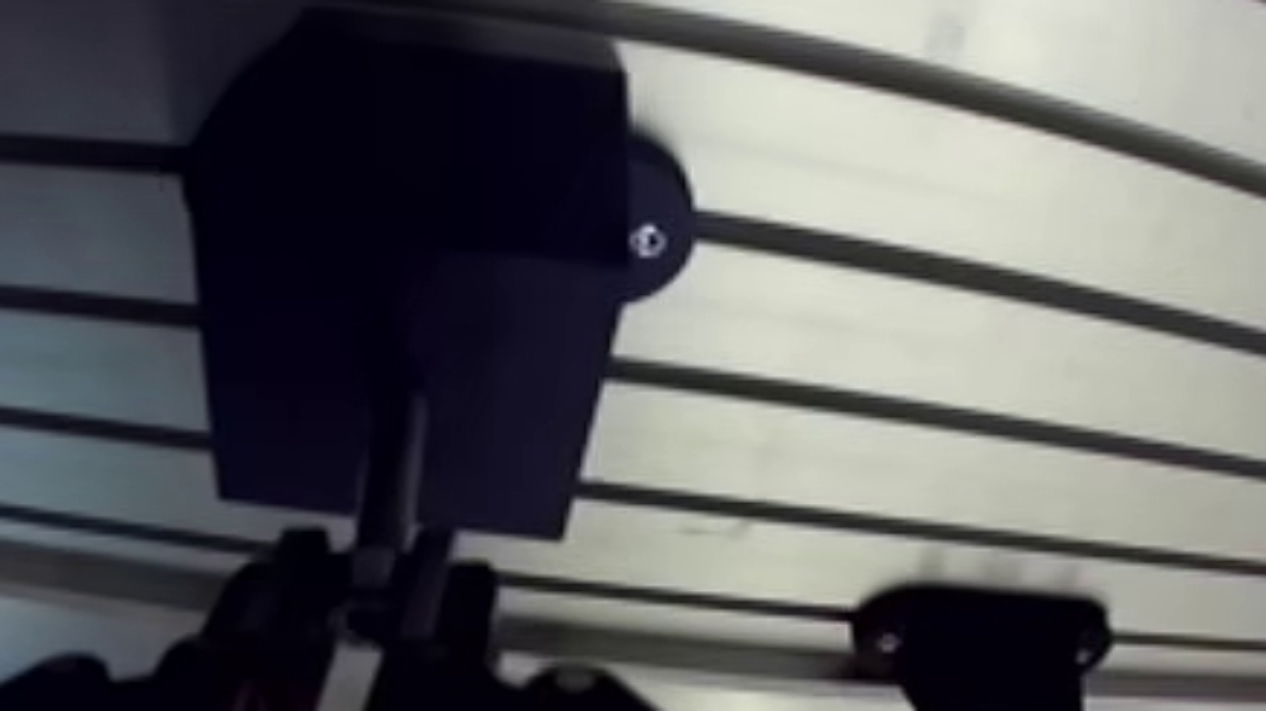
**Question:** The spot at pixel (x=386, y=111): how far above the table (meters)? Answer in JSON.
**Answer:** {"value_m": 0.029}

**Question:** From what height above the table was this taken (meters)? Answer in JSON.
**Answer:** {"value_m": 0.214}

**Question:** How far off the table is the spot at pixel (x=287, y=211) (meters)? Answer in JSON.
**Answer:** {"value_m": 0.064}

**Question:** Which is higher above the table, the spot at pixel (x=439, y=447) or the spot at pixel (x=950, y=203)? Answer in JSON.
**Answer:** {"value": "spot at pixel (x=439, y=447)"}

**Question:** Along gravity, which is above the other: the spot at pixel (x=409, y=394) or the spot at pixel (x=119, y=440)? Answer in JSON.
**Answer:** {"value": "spot at pixel (x=409, y=394)"}

